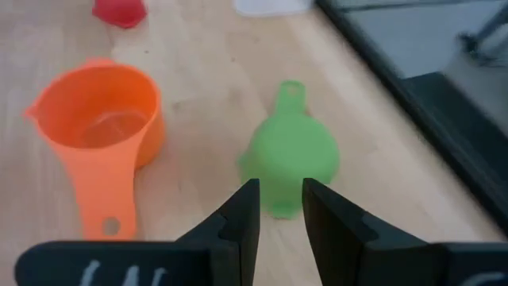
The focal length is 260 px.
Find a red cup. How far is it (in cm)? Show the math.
Position in the image: (122, 13)
Endpoints: (94, 14), (145, 14)
Apparent size = 145 - 94 = 51 px
Physical size ≈ 5.9 cm
Distance = focal length · physical size / apparent size = 260 · 5.9 / 51 = 30.1 cm
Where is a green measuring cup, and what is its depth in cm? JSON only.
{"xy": [291, 153], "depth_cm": 18.3}
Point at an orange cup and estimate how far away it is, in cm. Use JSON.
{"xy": [96, 114], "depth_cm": 22.1}
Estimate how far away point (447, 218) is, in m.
0.226
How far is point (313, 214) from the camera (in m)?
0.091
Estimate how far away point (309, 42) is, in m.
0.335
